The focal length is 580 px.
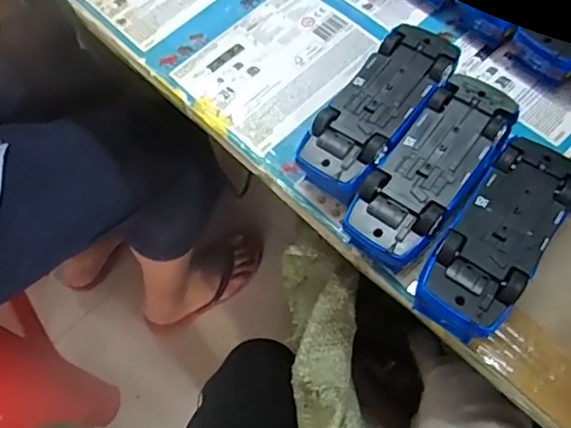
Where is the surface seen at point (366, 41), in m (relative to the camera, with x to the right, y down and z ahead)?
(0.063, -0.134, 0.447)

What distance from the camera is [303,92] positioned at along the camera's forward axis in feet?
1.418

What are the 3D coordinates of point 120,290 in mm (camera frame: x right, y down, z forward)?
(-328, 151, 1146)

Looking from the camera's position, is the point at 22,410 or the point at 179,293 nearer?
the point at 22,410

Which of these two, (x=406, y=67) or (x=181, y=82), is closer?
(x=406, y=67)

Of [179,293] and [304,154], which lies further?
[179,293]

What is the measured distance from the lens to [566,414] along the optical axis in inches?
12.92

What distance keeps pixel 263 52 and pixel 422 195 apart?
0.186 m

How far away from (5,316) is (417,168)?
2.368 ft

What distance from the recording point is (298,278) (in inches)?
18.29

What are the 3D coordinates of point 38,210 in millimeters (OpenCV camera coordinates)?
(-254, -4, 594)

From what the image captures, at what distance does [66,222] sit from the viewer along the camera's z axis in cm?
62.8

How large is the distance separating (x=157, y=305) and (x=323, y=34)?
2.186 ft

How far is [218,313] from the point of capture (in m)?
1.104

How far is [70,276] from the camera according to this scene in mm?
1118

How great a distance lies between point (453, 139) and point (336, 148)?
0.073 metres

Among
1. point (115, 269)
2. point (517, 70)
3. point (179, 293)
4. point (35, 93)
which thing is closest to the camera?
point (517, 70)

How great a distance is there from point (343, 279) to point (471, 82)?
0.173 meters

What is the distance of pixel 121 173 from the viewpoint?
0.645 meters

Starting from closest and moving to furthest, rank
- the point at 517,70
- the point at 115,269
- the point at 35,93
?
1. the point at 517,70
2. the point at 35,93
3. the point at 115,269

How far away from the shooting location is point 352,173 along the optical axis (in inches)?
14.15

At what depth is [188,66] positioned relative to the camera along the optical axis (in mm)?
455

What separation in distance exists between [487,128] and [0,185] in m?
0.484
